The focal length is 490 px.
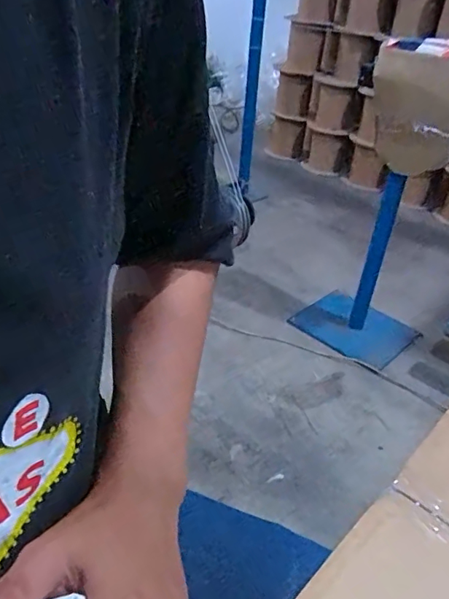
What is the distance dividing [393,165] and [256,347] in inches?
33.93

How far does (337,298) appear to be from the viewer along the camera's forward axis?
2.20 metres

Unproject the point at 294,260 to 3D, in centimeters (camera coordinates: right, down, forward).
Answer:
(36.5, -19.6, 254.2)

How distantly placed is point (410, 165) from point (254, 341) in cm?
89.6

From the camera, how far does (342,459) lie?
1484 millimetres

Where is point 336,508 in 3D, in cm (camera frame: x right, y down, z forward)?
(31.6, 59.0, 131.0)

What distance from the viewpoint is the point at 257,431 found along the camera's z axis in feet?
5.25

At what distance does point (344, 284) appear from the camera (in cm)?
224.7

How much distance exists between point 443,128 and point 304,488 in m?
1.16

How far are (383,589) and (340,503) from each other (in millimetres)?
915

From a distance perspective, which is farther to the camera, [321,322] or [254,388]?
[321,322]

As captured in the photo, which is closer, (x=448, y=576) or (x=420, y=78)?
(x=448, y=576)

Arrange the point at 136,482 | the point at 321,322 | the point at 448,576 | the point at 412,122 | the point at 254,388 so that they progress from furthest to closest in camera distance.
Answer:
the point at 321,322 → the point at 254,388 → the point at 412,122 → the point at 448,576 → the point at 136,482

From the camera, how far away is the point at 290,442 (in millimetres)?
1558

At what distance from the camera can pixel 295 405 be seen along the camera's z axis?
1719mm

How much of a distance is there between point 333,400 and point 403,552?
1297 mm

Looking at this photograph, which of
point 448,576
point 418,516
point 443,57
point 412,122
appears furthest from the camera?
point 412,122

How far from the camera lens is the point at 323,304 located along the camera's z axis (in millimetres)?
2189

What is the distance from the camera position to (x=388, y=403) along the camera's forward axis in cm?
174.4

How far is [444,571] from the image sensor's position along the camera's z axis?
45.8 cm

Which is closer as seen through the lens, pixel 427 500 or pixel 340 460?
pixel 427 500

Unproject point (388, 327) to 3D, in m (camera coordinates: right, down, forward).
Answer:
(0.760, 0.134, 2.208)

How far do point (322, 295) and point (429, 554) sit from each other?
1.78 meters
